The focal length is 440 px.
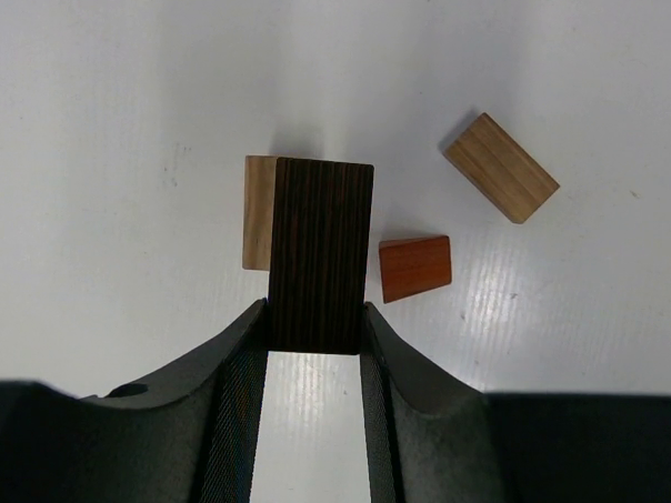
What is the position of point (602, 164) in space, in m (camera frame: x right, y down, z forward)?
(0.154, -0.050, 0.250)

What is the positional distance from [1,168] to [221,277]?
165 millimetres

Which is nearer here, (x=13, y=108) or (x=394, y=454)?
(x=394, y=454)

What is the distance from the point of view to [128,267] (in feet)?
0.927

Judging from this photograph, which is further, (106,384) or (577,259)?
(106,384)

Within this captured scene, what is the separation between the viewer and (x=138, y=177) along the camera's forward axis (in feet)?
0.904

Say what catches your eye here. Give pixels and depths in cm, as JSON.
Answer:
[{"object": "dark striped block", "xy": [319, 252], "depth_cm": 13.3}, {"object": "worktop", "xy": [112, 122], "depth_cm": 27.4}, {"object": "reddish wedge", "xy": [416, 267], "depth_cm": 24.2}, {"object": "tan block", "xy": [259, 212], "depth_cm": 22.1}]

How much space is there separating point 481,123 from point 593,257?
0.104 meters

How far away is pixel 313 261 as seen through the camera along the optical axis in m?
0.133

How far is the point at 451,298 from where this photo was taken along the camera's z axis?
0.871ft

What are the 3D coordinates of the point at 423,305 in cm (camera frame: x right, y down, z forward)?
(5.4, 3.4, 26.7)

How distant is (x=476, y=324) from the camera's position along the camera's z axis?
26.6 cm

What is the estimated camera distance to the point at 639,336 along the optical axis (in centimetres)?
25.8

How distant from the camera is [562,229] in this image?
0.255 metres

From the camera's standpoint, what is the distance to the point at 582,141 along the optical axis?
9.83 inches

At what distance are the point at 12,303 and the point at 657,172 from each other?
41.6cm

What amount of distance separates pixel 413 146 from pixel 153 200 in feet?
0.544

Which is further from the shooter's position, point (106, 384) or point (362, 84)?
point (106, 384)
